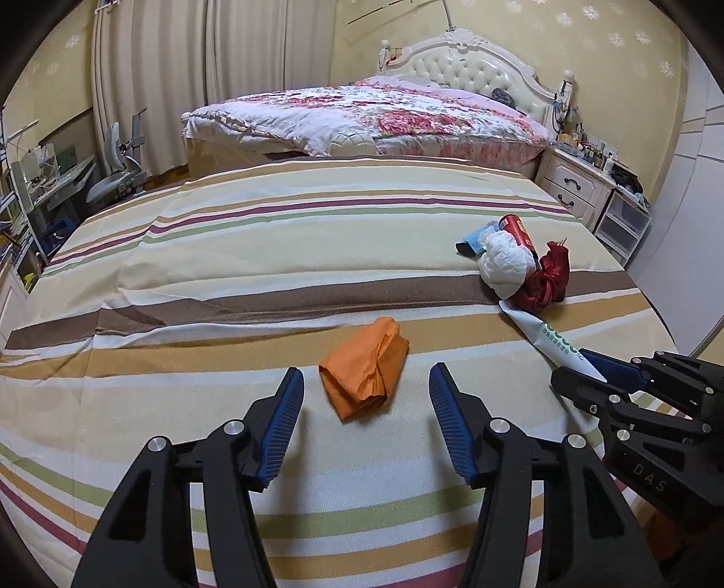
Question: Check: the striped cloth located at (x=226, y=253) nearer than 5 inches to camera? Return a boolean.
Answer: false

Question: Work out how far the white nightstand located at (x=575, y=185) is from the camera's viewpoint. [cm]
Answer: around 126.3 centimeters

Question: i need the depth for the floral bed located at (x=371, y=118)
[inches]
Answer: around 21.6 inches

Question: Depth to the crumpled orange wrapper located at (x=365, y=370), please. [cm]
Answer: around 11.8 centimeters

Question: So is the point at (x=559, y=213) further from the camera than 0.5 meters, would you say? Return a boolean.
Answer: false

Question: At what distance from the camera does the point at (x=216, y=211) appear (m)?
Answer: around 0.247 meters

